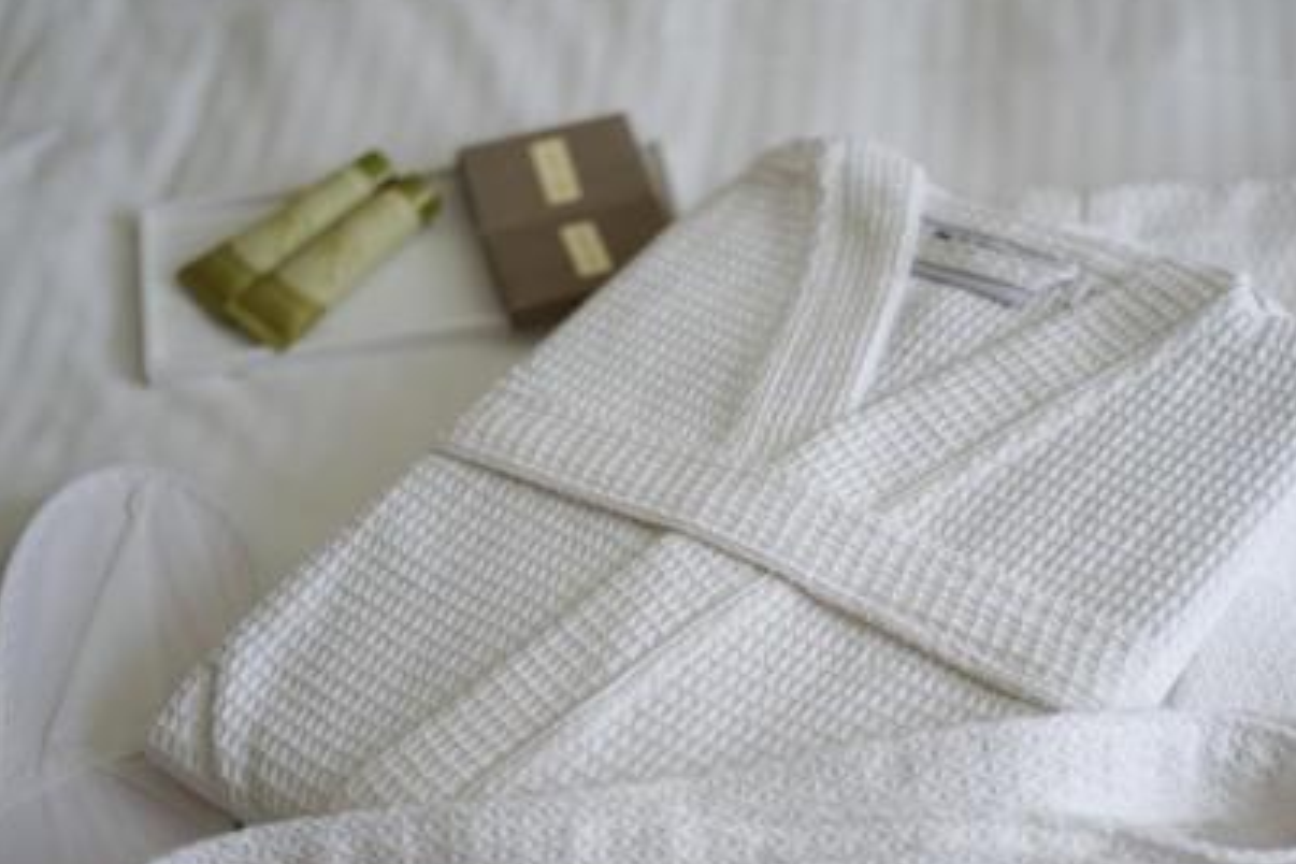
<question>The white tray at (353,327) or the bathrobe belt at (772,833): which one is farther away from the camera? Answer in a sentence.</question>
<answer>Comparing how far the white tray at (353,327) and the bathrobe belt at (772,833) are from the camera, the farther is the white tray.</answer>
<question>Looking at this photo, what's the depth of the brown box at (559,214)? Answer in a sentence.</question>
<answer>Seen from the camera, the brown box at (559,214) lies at a depth of 90.5 centimetres.</answer>
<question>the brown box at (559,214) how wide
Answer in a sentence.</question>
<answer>The width across the brown box at (559,214) works out to 7.9 centimetres.</answer>
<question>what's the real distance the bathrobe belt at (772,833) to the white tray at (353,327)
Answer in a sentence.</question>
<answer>Between the bathrobe belt at (772,833) and the white tray at (353,327), the distance is 33.9 centimetres.</answer>
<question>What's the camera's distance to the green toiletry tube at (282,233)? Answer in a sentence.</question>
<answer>The estimated depth of the green toiletry tube at (282,233) from the camera is 90.2 centimetres.</answer>
